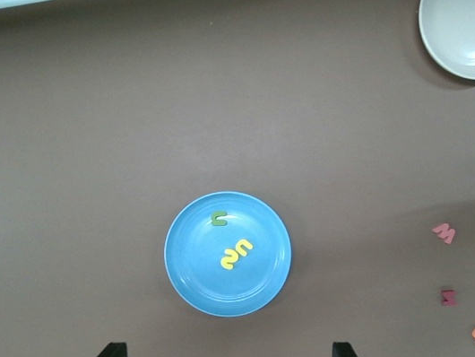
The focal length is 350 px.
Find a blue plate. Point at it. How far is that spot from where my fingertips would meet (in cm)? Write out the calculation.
Where the fingertips would meet: pixel (231, 349), depth ~ 16.4 cm
Blue plate: pixel (219, 286), depth ~ 56.0 cm
Forward = object depth - fingertip depth = 56.0 - 16.4 = 39.6 cm
Right of the fingertips ~ -4.4 cm
Down from the fingertips ~ 4.8 cm
Distance = sqrt(forward**2 + right**2 + down**2) = sqrt(39.6**2 + (-4.4)**2 + 4.8**2) = 40.1 cm
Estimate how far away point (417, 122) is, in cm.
56.0
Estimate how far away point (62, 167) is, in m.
0.552
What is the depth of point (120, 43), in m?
0.542
